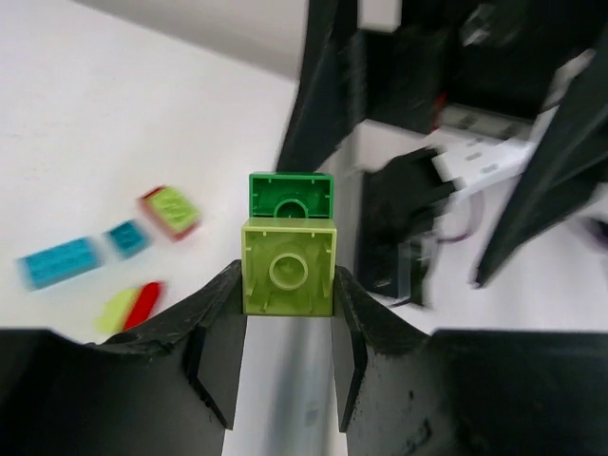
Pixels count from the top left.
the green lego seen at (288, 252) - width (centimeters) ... 3.1
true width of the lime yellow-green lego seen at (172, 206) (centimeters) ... 3.4
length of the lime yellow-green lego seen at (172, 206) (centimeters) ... 5.2
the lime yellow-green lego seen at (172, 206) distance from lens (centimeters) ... 41.7
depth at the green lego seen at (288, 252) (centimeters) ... 12.8
